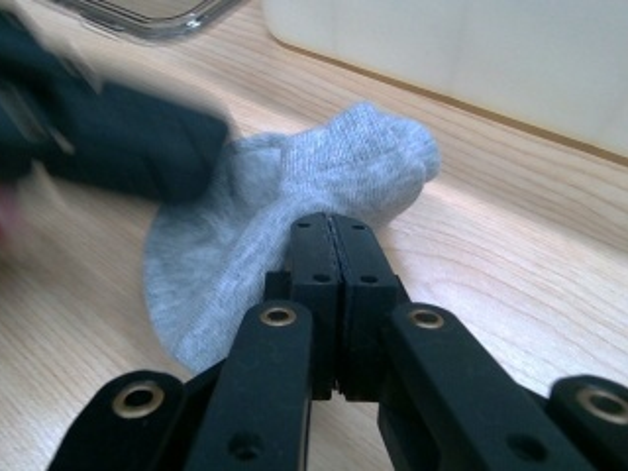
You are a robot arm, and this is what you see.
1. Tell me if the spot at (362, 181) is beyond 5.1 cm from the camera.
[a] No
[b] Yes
b
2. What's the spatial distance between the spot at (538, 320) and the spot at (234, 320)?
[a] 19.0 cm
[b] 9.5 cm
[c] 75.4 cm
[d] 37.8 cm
b
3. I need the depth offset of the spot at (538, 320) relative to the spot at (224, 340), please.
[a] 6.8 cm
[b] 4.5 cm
b
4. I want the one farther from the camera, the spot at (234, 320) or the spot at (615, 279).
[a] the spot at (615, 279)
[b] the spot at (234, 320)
a
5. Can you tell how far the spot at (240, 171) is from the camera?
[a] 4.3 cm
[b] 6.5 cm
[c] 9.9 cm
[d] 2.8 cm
c
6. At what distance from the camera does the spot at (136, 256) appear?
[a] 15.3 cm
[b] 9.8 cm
a
